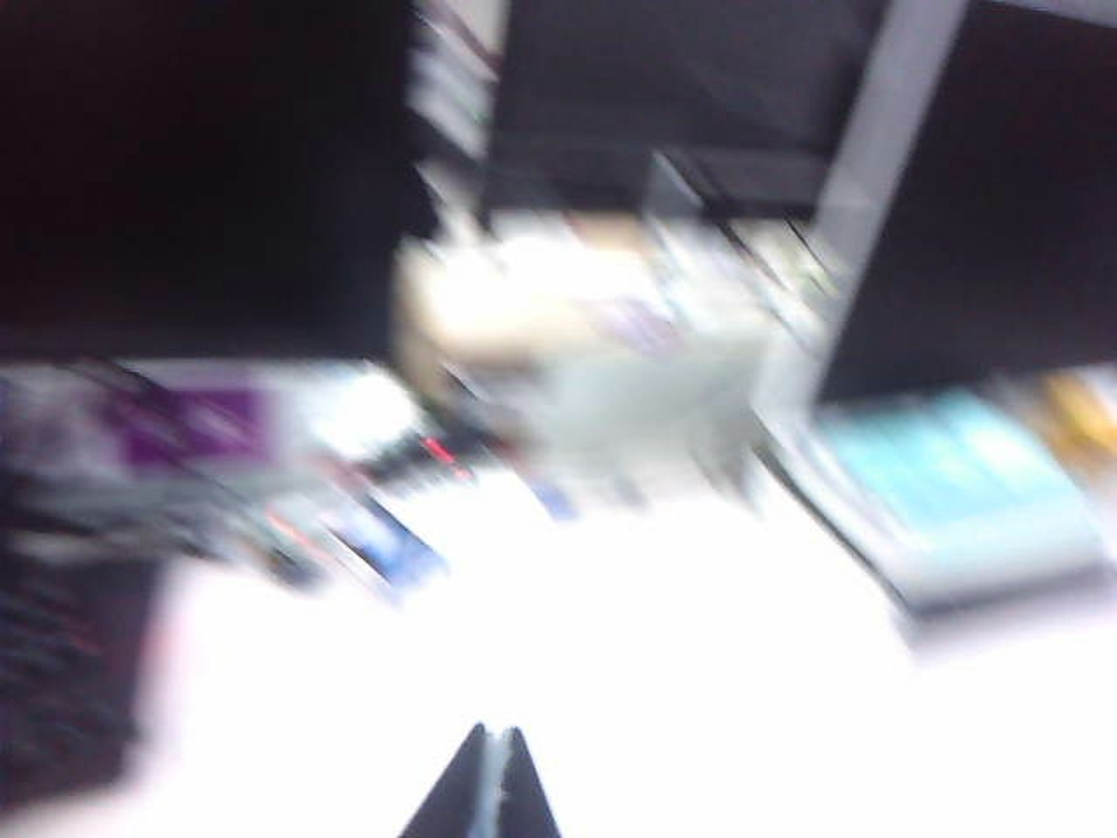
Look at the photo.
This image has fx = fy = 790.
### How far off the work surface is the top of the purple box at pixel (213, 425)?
13.2 centimeters.

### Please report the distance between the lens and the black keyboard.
48.9 centimeters.

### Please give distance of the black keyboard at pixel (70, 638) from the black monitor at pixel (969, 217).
64.3 centimeters.

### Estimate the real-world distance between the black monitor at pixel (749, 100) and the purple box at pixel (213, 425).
78.3 centimeters.

